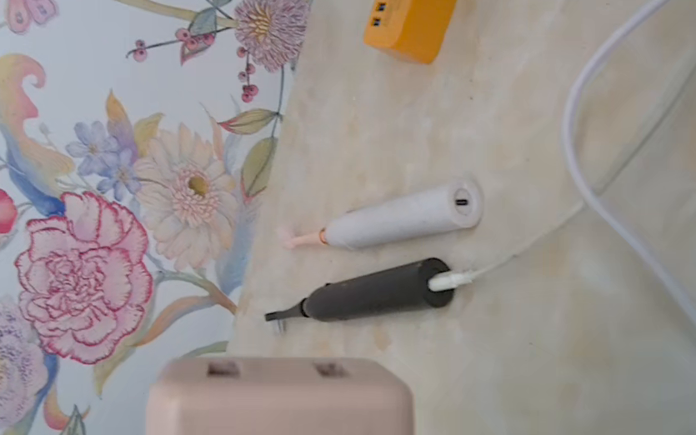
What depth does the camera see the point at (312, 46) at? 54.8 centimetres
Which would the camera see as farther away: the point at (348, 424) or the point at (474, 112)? the point at (474, 112)
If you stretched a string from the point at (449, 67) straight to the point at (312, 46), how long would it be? 23.5 centimetres
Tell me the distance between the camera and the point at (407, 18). 34.7 centimetres
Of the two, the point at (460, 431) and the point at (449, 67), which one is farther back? the point at (449, 67)
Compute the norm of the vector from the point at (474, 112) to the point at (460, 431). 15.7 centimetres
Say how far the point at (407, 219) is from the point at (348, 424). 24.3 centimetres
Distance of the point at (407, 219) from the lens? 32.0 centimetres
